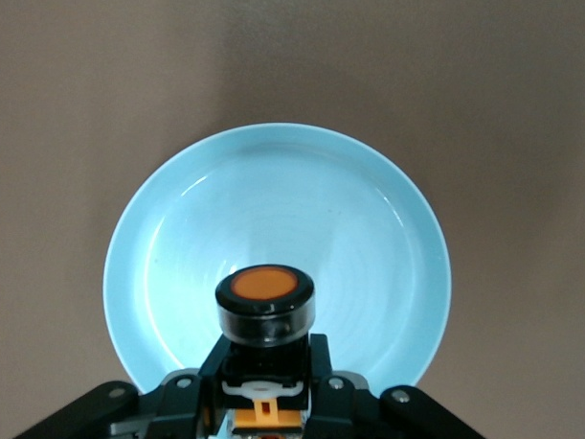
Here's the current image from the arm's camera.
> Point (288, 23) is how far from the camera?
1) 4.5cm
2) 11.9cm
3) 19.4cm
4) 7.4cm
3
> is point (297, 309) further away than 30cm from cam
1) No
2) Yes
1
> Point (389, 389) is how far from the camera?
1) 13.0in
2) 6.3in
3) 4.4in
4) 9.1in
3
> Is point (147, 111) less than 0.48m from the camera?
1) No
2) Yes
2
